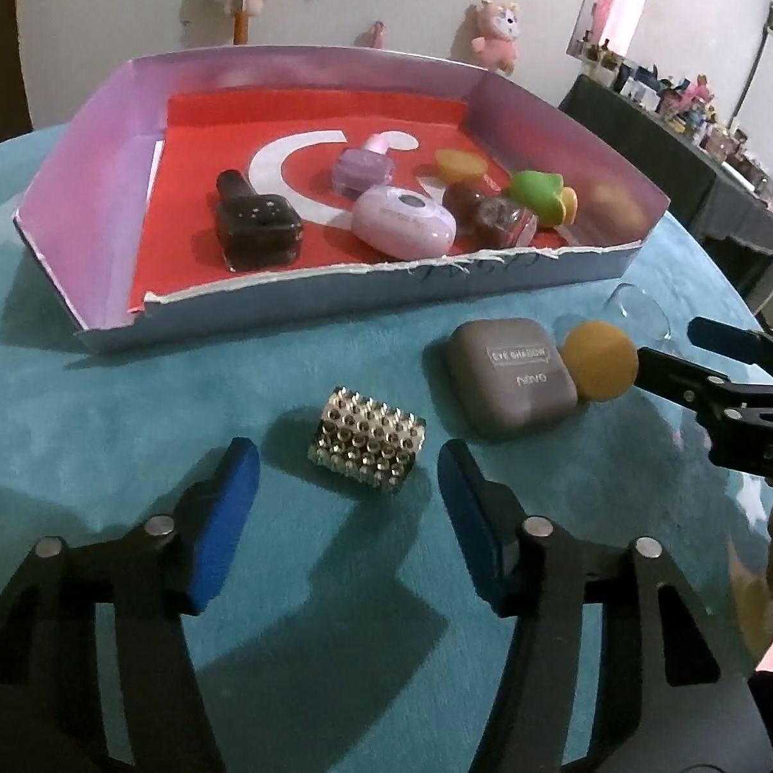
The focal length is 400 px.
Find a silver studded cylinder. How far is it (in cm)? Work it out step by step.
Location: (366, 448)
Edge pixels: (319, 422), (415, 459)
Size in pixels = sqrt((415 - 319)^2 + (459 - 422)^2) = 103 px
Physical size: about 3.0 cm
Depth = focal length * physical size / size in pixels = 400 * 3.0 / 103 = 11.7 cm
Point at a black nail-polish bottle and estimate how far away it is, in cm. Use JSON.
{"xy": [256, 225], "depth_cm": 15.7}
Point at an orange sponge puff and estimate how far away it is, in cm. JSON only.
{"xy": [601, 361], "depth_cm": 14.6}
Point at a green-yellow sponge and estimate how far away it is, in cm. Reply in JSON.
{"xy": [540, 193], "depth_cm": 21.2}
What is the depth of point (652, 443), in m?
0.146
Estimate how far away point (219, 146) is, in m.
0.246
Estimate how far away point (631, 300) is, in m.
0.157
